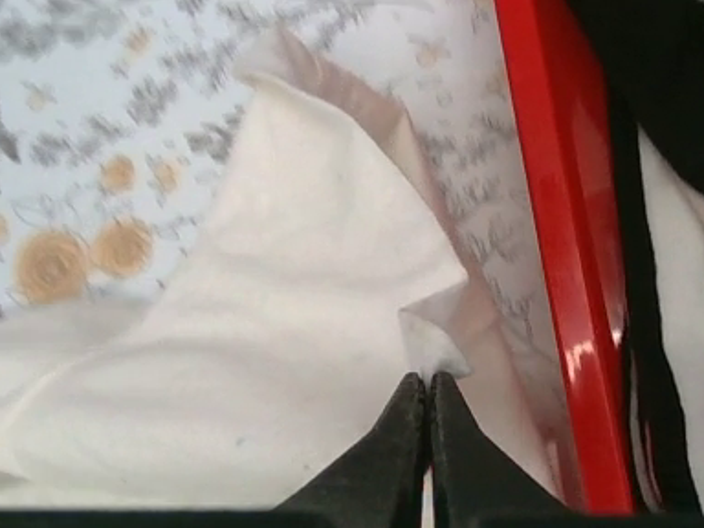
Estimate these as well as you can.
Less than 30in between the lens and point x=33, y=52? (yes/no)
yes
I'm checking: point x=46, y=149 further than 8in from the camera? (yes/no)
yes
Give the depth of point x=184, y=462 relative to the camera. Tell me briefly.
Its depth is about 10.0in.
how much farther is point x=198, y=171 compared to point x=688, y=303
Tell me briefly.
It's 4.1in deeper.
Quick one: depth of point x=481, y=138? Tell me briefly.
It's about 12.7in away.
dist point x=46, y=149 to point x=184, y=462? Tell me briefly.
Best guess: 8.3in.
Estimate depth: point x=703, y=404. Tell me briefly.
The camera is 9.9in from point x=703, y=404.
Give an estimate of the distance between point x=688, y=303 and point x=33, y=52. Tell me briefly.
Around 13.8in.
